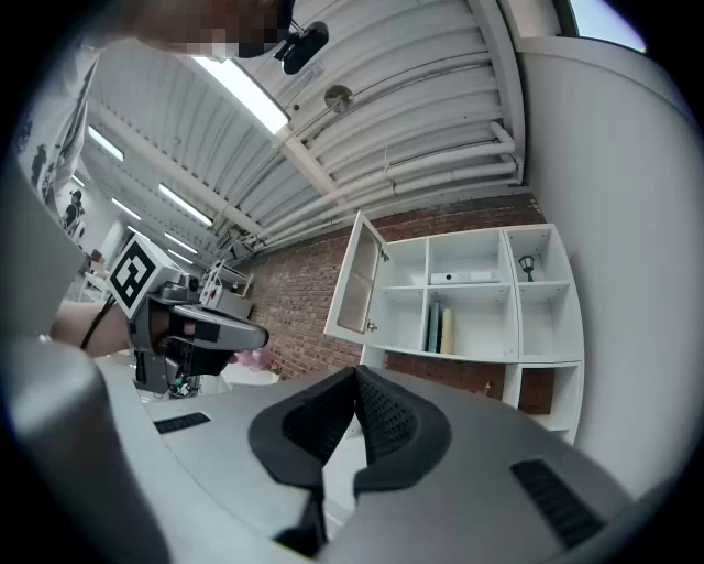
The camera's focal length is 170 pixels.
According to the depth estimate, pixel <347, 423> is 9.0 centimeters from the camera.
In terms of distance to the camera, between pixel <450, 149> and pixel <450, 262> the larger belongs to pixel <450, 149>.
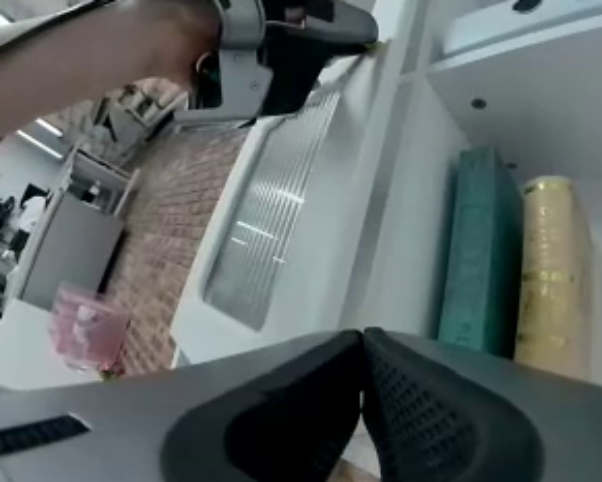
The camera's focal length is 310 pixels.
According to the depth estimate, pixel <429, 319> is 27.6 centimeters from the camera.
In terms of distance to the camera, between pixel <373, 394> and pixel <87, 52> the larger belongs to pixel <87, 52>.
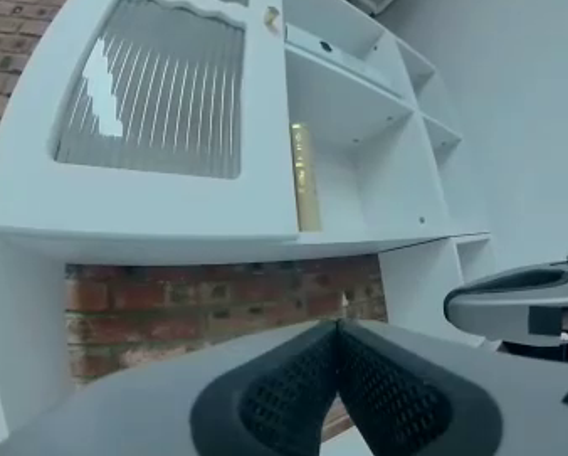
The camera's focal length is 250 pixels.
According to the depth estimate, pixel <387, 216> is 67.3 centimeters from the camera.
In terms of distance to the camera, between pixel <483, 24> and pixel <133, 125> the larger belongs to pixel <483, 24>.
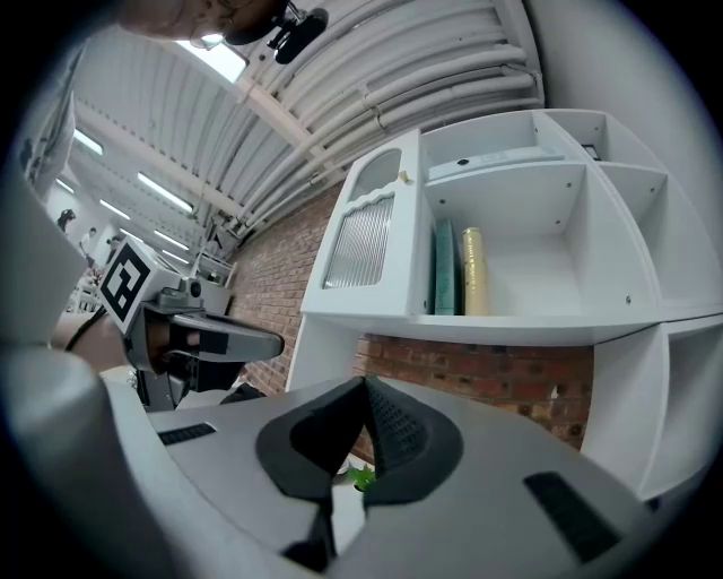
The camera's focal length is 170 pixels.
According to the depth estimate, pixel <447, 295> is 32.5 centimeters from the camera.
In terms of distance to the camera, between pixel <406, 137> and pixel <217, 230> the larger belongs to pixel <217, 230>.
